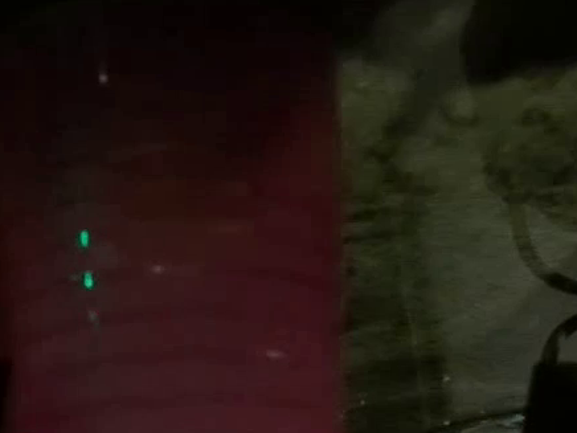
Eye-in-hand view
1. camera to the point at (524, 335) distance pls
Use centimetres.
40.5 cm
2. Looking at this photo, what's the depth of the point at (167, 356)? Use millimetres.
147 mm
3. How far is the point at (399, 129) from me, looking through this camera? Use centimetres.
22.5 cm
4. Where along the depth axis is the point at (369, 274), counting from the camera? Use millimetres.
314 mm
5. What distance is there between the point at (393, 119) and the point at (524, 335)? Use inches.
8.2 in
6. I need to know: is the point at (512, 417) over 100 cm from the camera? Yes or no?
no
